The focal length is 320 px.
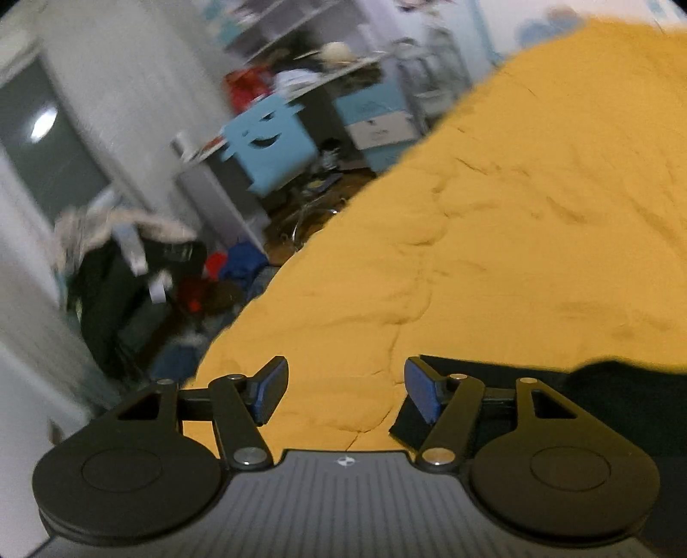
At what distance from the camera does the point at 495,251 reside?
0.325m

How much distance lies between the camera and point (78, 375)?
4.394ft

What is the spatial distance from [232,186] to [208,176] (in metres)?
0.250

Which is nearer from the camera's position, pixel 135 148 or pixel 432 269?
pixel 432 269

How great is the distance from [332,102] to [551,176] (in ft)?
5.668

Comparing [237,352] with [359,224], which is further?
[359,224]

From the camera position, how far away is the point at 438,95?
1.261 metres

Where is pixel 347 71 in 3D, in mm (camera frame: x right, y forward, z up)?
(8, 1401, 1099)

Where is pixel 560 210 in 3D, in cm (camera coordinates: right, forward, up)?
(26.8, 32.7, 9.2)

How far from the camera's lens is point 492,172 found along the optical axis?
0.426 metres

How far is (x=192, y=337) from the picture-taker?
155.6 centimetres

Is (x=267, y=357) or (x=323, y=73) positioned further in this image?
(x=323, y=73)

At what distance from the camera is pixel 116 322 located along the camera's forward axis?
3.982ft

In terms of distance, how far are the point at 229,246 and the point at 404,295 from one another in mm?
1891

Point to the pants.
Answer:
[610,391]

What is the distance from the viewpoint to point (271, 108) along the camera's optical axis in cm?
138.8

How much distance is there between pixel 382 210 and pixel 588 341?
30.9 cm

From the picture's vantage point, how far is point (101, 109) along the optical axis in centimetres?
133.9

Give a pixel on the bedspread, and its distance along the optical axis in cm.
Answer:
(515, 241), 32.4 cm
